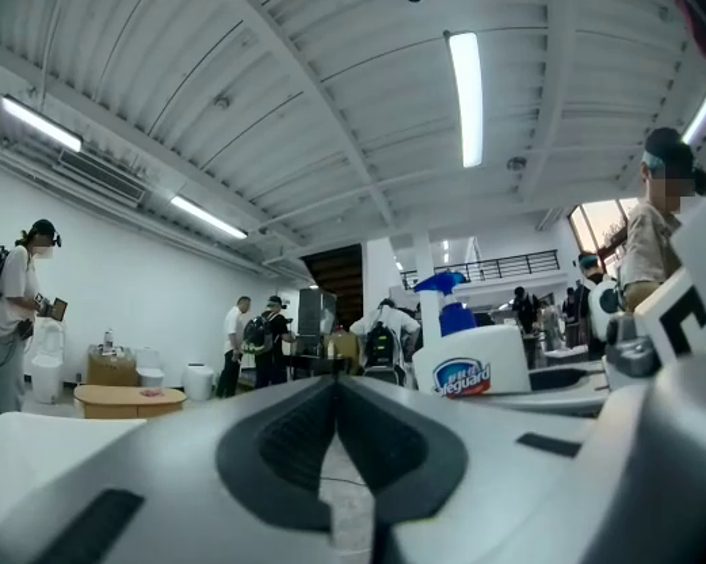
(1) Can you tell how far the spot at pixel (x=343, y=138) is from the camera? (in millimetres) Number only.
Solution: 1499
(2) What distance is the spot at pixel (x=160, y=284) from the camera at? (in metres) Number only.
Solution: 2.398
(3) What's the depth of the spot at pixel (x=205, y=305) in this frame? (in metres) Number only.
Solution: 3.106
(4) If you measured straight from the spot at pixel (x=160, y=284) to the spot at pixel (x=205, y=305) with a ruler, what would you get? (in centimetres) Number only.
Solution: 88.2
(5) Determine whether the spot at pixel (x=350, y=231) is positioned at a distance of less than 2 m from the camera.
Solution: no
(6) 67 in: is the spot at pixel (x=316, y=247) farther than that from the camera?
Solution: yes
